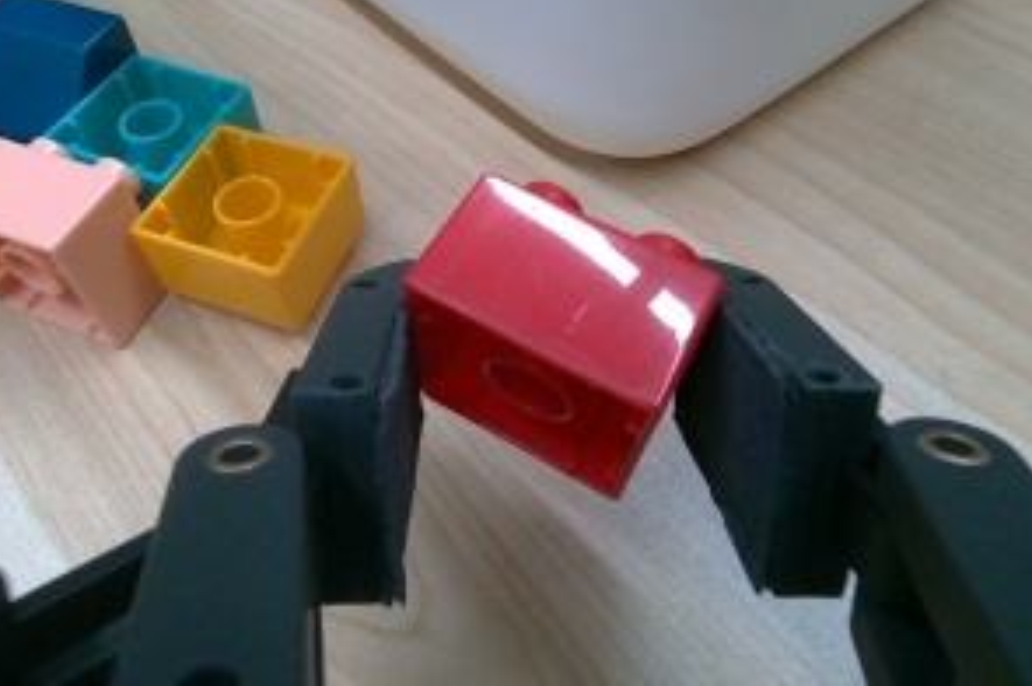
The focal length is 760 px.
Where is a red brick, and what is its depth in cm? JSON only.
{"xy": [561, 327], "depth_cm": 8.1}
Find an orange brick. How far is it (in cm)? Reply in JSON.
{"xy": [250, 222], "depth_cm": 14.2}
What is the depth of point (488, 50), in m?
0.173
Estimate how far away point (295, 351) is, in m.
0.151
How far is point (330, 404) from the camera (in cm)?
7.0
